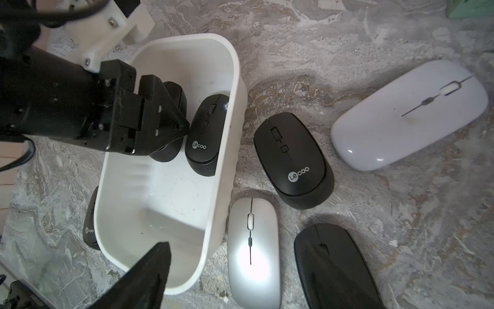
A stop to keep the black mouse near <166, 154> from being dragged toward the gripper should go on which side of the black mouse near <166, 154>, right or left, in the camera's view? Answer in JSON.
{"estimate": "right"}

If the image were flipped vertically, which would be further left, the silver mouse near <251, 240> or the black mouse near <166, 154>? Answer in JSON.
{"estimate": "the black mouse"}

